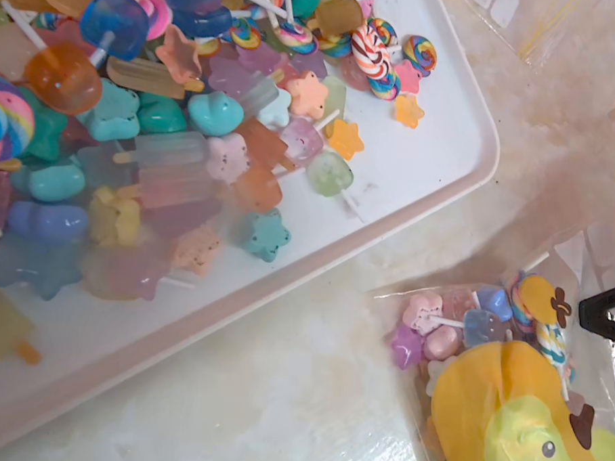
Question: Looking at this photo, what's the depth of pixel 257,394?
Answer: Approximately 214 millimetres.

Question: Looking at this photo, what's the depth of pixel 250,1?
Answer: Approximately 225 millimetres.

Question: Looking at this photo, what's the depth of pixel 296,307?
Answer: Approximately 230 millimetres.

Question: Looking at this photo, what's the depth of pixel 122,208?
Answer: Approximately 189 millimetres.

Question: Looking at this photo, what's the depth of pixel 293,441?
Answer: Approximately 215 millimetres.

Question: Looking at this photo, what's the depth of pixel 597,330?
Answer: Approximately 231 millimetres.

